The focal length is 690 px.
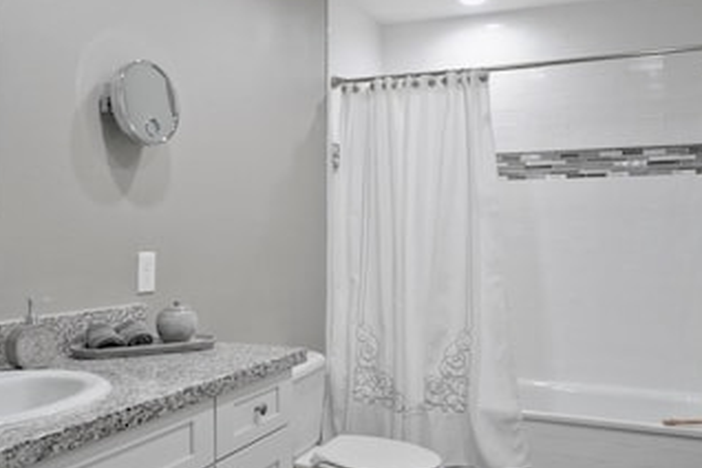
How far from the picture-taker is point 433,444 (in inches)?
123

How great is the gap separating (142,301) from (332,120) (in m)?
1.59

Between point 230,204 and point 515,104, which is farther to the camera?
point 515,104

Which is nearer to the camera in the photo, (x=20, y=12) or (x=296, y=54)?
(x=20, y=12)

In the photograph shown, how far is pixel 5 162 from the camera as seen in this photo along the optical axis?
1677 mm

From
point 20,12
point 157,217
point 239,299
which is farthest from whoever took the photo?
point 239,299

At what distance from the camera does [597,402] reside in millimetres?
3623

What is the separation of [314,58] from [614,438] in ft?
6.99

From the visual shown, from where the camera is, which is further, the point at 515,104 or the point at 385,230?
the point at 515,104

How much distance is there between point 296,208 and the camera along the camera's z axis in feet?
10.2

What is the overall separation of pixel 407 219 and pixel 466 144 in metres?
0.44

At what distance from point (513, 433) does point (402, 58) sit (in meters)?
2.22

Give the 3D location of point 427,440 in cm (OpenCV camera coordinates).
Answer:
(34, 94, 315)

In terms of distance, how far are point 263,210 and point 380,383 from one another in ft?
3.40

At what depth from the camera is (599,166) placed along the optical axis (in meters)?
3.67

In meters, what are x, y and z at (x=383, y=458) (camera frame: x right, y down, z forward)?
(0.12, 0.83, 2.56)

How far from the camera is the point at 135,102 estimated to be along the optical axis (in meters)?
2.01

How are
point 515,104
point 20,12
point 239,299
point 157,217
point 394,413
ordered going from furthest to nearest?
point 515,104, point 394,413, point 239,299, point 157,217, point 20,12

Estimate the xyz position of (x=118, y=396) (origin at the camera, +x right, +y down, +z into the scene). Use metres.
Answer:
(-0.46, 0.32, 1.36)

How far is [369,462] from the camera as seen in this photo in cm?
251

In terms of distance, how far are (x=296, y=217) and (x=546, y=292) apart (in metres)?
1.54

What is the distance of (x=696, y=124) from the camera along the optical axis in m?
3.46

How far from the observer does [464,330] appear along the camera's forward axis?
10.2 ft
